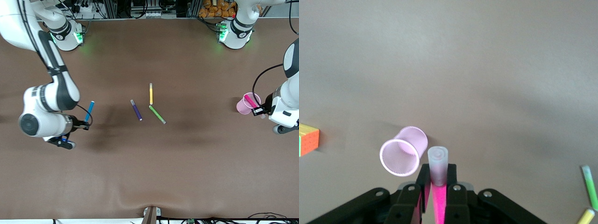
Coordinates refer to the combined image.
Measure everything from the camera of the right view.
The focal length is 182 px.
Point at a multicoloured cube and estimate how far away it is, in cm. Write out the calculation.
Pixel: (308, 139)
Opposite edges: (309, 126), (309, 152)
Apparent size = 152 - 126 = 26 px
Actual size: about 7.3 cm
Depth = focal length * actual size / apparent size = 182 * 7.3 / 26 = 51.1 cm
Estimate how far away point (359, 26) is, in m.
0.43
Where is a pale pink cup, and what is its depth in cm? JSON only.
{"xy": [403, 151], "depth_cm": 49.8}
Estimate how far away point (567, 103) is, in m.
0.42
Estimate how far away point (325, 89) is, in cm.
48.7
